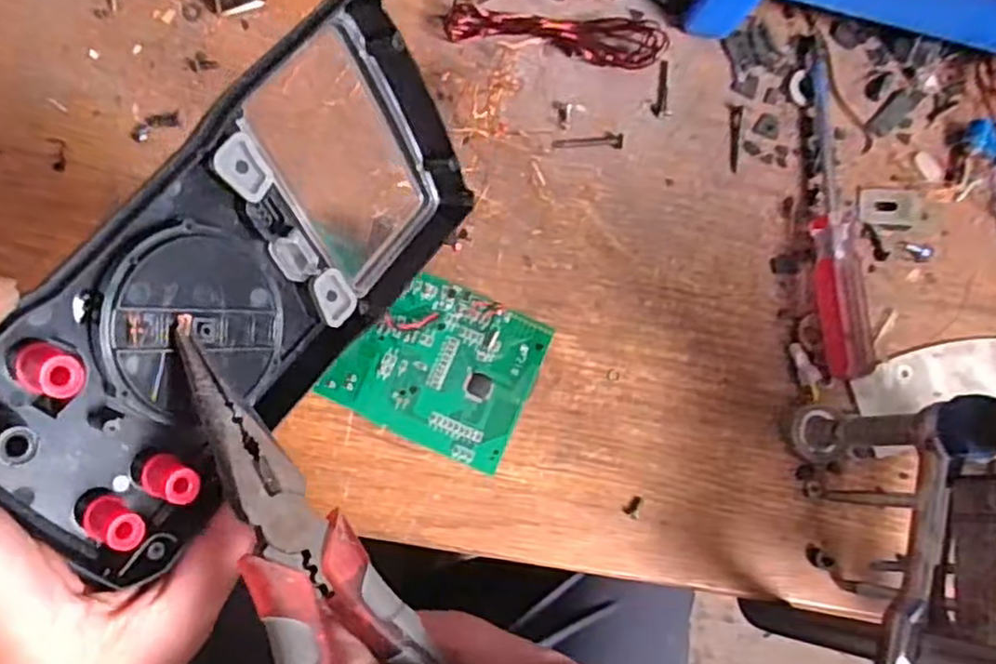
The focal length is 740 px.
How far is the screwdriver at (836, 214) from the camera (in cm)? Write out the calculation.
Opposite edges: (815, 38), (862, 376)
Physical size across the line of sight: about 16.7 cm
Apparent size = sqrt((862 - 815)^2 + (376 - 38)^2) = 341 px
Distance = focal length * physical size / apparent size = 740 * 16.7 / 341 = 36.2 cm
